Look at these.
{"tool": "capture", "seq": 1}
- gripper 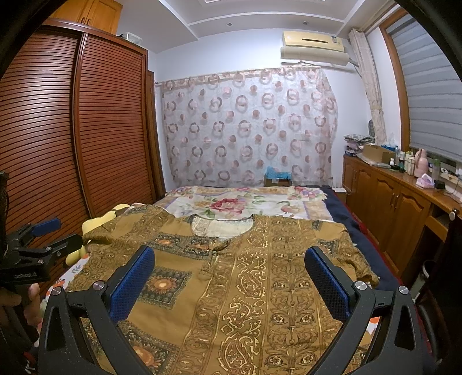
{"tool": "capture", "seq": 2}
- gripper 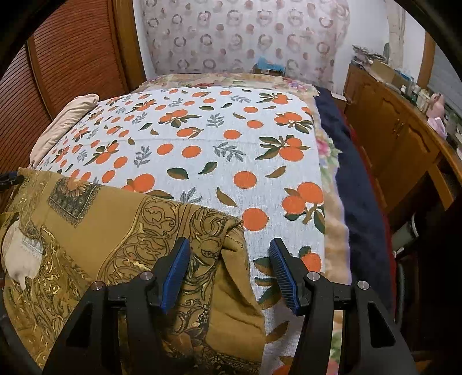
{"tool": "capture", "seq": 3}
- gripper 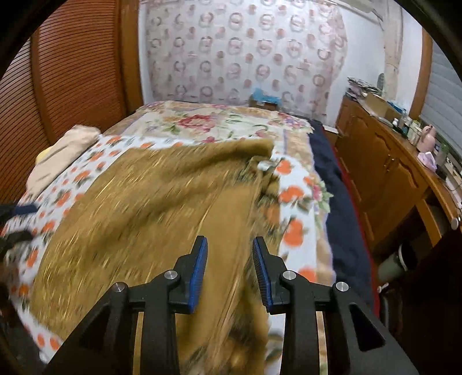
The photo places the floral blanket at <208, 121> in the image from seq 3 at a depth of 41.3 in.
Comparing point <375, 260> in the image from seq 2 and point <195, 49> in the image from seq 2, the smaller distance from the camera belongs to point <375, 260> in the image from seq 2.
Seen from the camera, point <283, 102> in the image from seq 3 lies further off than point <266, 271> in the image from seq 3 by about 62.7 in.
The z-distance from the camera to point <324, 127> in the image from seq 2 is 26.6 in.
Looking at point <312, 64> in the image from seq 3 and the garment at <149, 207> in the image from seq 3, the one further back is point <312, 64> in the image from seq 3.
